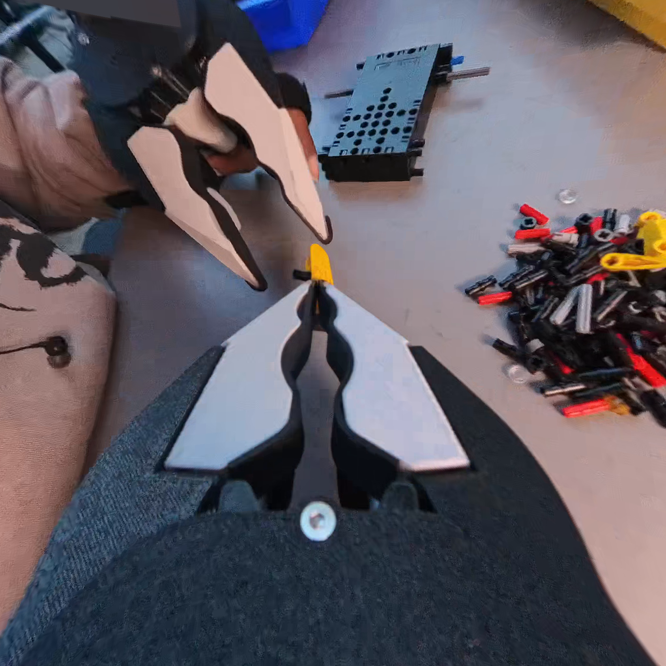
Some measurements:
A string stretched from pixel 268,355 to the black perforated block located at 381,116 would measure 205mm.
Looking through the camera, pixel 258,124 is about 146mm away.
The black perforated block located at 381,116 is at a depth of 213mm.
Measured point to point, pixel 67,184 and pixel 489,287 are 369mm apart.
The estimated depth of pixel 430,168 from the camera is 216mm.
